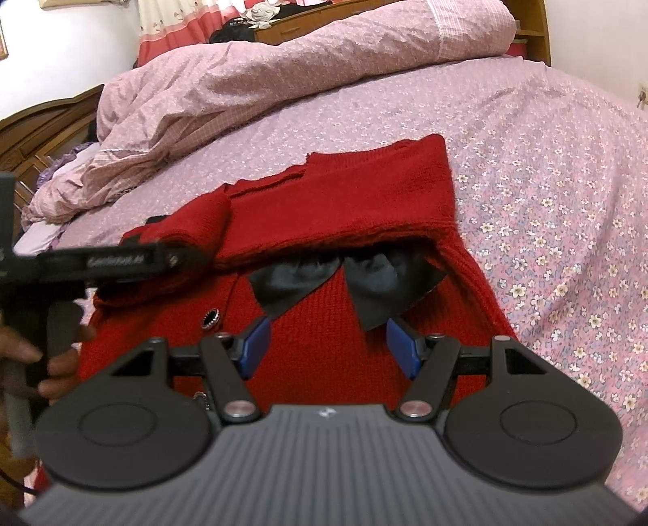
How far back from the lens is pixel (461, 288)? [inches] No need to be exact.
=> 7
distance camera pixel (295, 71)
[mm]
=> 604
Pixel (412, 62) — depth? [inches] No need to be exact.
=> 24
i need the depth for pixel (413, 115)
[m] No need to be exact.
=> 0.42
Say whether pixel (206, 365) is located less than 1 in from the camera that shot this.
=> no
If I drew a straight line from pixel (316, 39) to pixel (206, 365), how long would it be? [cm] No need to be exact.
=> 75
